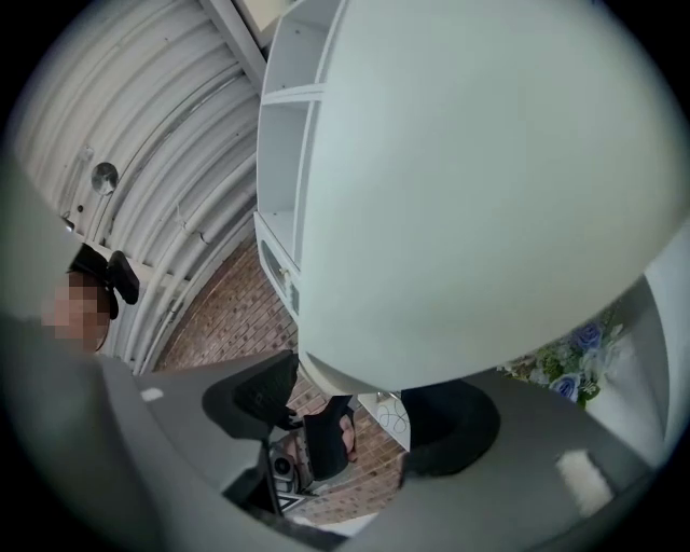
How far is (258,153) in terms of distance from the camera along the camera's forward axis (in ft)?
1.361

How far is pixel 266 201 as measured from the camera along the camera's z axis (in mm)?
553

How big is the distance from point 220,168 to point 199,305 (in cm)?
117.8

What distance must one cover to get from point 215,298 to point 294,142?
1.286 meters

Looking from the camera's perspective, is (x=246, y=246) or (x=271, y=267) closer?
(x=271, y=267)

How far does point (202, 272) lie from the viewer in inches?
42.70

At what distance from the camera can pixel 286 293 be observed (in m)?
0.566

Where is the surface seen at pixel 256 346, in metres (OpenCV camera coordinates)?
(-0.573, 0.454, 0.889)

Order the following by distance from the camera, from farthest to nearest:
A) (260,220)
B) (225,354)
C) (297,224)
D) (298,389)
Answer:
(225,354) > (298,389) > (260,220) > (297,224)

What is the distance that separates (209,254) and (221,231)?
0.762ft

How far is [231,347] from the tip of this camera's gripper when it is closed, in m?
1.234

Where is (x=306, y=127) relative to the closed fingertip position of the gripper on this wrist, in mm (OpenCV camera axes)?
(-65, -311, 118)

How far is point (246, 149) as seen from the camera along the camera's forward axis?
101.9 cm

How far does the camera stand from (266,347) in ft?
2.862

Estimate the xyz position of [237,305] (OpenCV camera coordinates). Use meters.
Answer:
(-0.783, 0.226, 1.020)

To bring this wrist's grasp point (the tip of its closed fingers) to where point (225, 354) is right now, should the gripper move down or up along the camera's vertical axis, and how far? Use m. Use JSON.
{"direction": "down", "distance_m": 0.515}

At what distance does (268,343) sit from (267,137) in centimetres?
100.1

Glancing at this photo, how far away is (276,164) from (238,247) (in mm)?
1002

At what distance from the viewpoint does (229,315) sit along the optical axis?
1016 mm

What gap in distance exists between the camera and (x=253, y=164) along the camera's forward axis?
0.852 m

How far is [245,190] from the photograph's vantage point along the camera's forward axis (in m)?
0.952

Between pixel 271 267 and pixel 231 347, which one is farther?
pixel 231 347

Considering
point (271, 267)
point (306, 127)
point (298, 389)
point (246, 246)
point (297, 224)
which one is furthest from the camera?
point (246, 246)

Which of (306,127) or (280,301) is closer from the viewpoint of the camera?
(306,127)

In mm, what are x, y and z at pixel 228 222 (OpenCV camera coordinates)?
(-875, -375, 1004)

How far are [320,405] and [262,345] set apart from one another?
0.488 metres
